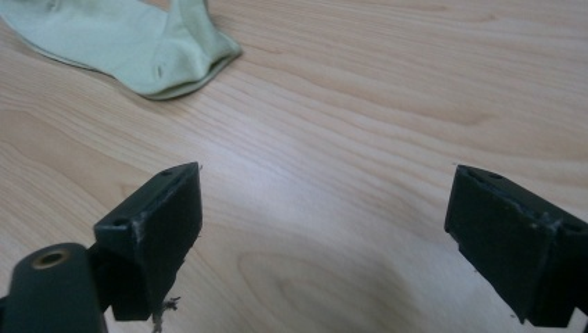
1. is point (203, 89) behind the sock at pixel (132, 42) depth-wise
no
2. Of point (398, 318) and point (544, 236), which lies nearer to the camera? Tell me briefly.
Looks like point (544, 236).
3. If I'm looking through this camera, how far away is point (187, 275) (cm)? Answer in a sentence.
Its depth is about 12.9cm.
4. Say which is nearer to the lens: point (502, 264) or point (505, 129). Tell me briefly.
Point (502, 264), I think.
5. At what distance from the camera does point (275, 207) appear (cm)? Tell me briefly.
About 14.4cm from the camera.
